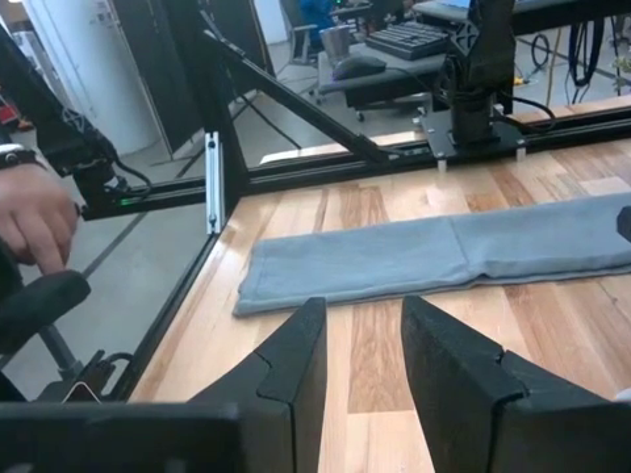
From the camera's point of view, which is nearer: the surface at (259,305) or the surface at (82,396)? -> The surface at (82,396)
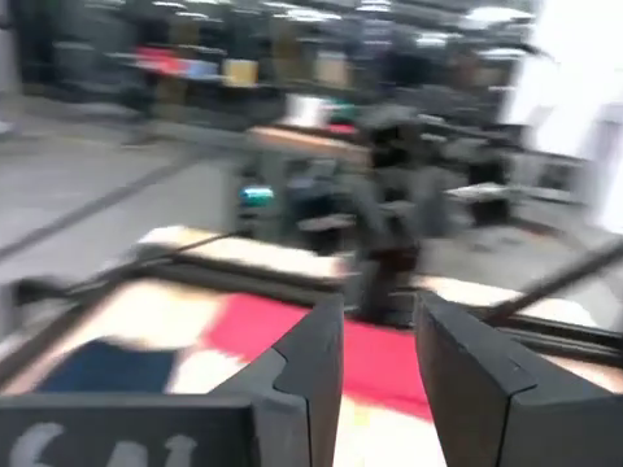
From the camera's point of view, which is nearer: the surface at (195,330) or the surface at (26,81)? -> The surface at (195,330)
